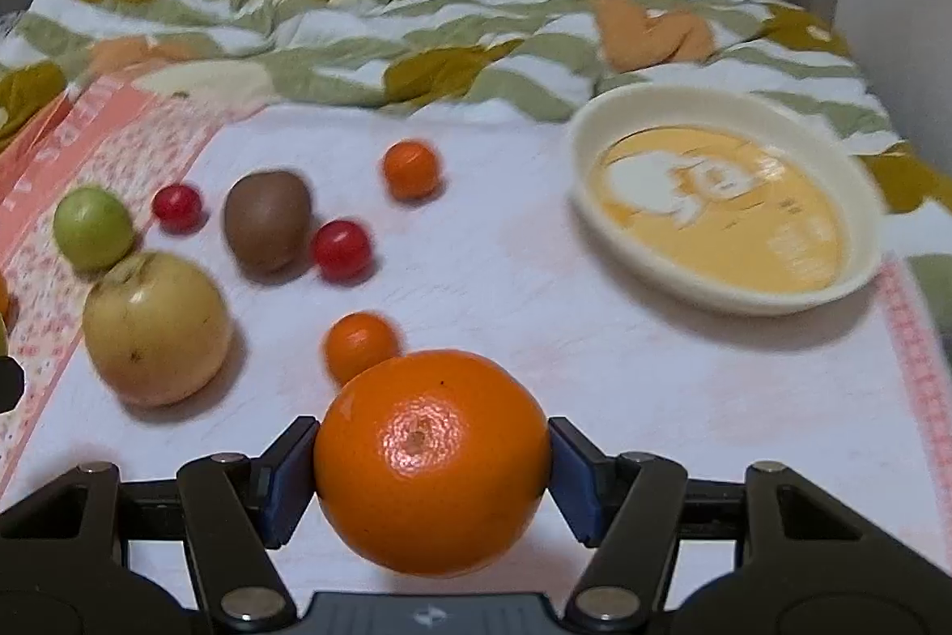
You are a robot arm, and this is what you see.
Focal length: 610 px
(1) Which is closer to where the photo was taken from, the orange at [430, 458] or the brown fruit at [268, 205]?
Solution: orange
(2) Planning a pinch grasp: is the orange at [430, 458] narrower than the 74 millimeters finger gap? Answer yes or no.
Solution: yes
